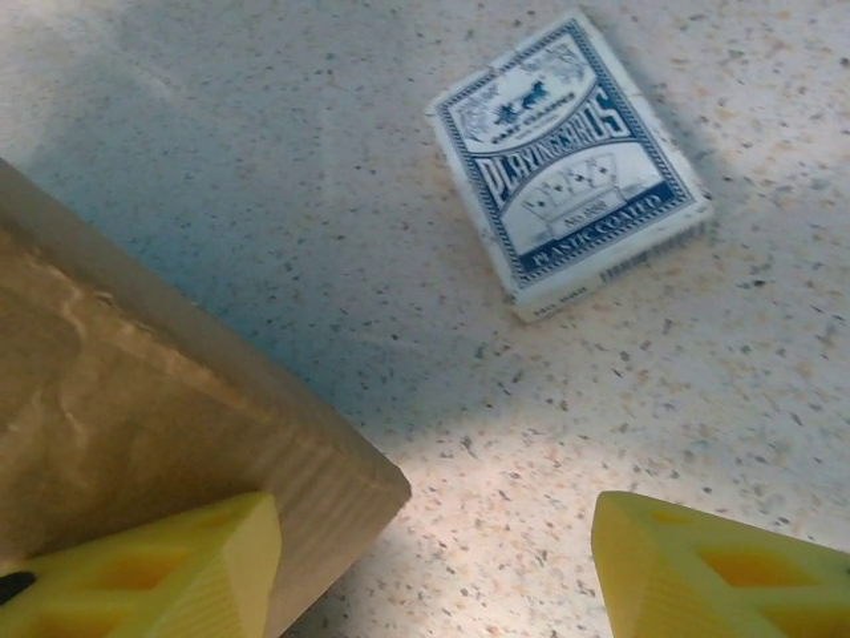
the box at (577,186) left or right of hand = right
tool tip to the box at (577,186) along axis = 3.8in
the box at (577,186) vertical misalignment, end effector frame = up 1.5in
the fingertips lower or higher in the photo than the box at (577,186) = lower
